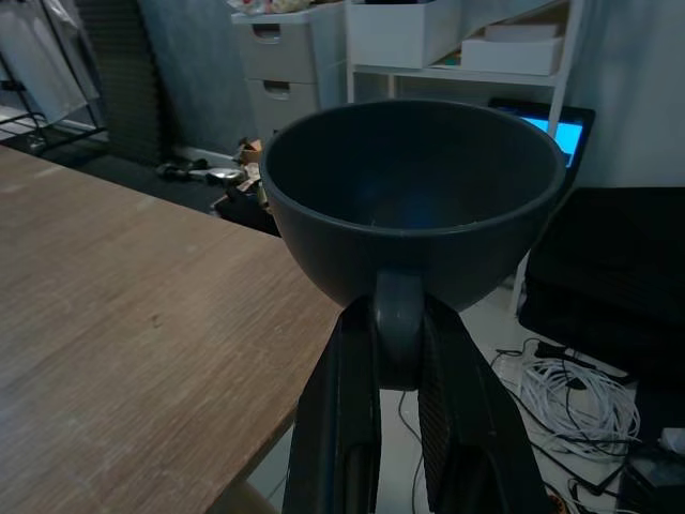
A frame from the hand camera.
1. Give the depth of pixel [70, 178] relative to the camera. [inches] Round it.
21 inches from the camera.
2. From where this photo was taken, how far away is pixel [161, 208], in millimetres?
Its depth is about 439 millimetres.
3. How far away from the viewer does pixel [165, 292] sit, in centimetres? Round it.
I'd say 33 centimetres.
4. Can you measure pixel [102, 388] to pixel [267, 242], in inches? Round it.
~6 inches
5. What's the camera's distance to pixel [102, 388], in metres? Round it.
I'd say 0.26 metres.
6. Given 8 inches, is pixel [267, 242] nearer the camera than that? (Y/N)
N
